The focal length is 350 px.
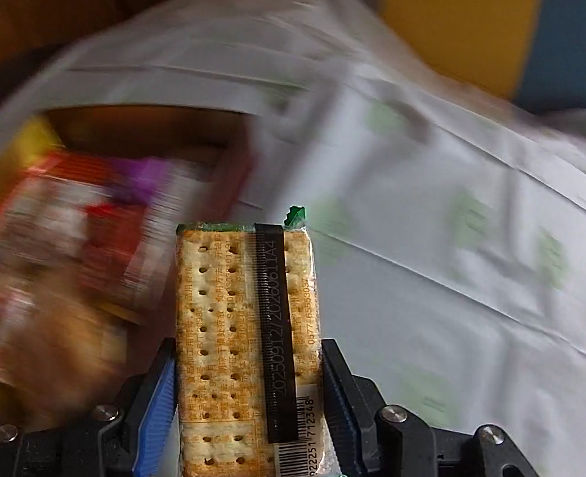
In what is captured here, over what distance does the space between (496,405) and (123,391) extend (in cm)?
21.6

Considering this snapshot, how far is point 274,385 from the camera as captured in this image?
9.8 centimetres

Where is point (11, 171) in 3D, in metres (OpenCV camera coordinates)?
(-0.292, -0.076, 0.270)

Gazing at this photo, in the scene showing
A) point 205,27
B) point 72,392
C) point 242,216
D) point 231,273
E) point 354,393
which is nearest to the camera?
point 354,393

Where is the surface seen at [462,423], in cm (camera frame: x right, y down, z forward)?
(10.8, 11.0, 17.3)

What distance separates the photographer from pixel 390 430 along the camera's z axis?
7.2cm

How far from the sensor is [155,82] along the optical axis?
37.6cm

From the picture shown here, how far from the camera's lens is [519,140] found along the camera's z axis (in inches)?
12.07

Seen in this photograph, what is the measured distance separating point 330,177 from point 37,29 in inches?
39.83

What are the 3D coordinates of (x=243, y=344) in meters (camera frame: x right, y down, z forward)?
(-0.015, 0.032, 0.102)

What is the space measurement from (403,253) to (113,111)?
0.911 feet

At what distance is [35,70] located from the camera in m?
0.52

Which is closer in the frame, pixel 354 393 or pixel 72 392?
pixel 354 393

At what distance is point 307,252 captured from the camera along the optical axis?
0.12m

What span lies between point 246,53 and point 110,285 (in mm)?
353

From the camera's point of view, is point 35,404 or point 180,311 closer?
point 180,311

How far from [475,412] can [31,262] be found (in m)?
0.34

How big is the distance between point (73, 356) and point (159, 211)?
11.4 cm

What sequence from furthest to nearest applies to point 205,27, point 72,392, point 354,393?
1. point 205,27
2. point 72,392
3. point 354,393

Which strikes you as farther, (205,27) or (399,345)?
(205,27)

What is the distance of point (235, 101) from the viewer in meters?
0.33

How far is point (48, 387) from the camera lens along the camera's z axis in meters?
0.13

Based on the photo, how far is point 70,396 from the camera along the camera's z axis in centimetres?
13.2
